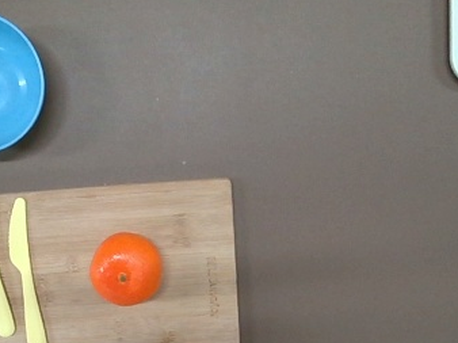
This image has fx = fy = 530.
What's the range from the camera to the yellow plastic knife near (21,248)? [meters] 0.572 meters
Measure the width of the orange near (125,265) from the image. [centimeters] 7.3 centimeters
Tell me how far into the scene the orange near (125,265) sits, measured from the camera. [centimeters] 52.2 centimeters
